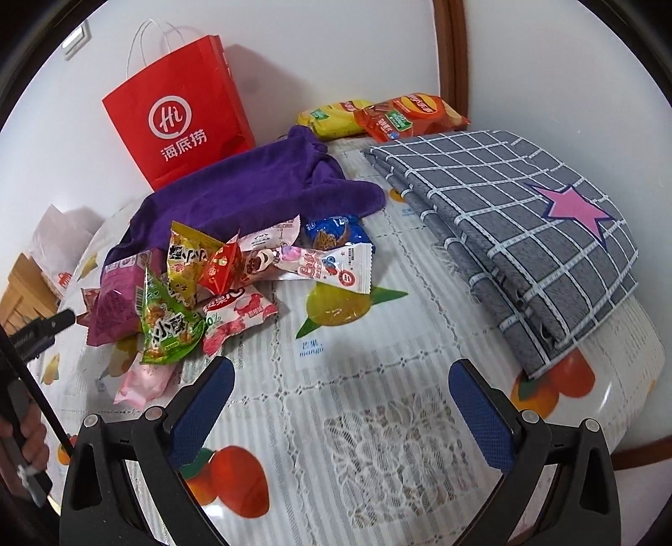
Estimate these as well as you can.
Judging by eye, the purple cloth seen at (x=252, y=189) is 0.336 m from the camera.
The estimated depth of the blue cookie packet seen at (x=336, y=231) from the camera is 0.228 m.
The red paper bag seen at (x=181, y=114) sits 0.306 m from the camera.
The folded grey checked cloth seen at (x=525, y=219) has a depth from the camera of 0.183 m.
The straight-line distance between the point at (x=266, y=81) and the folded grey checked cloth seen at (x=525, y=219) is 0.530 m.
